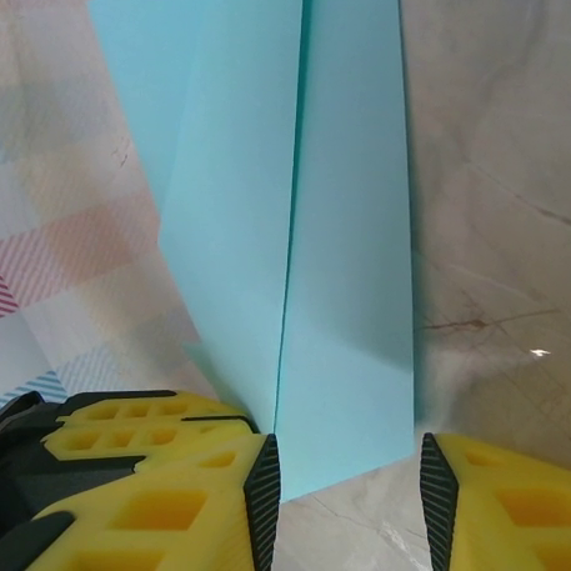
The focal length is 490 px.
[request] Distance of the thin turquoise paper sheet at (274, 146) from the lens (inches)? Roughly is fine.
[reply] 4
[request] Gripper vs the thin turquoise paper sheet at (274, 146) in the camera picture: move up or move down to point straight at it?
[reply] up
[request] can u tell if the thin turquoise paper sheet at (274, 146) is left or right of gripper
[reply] left
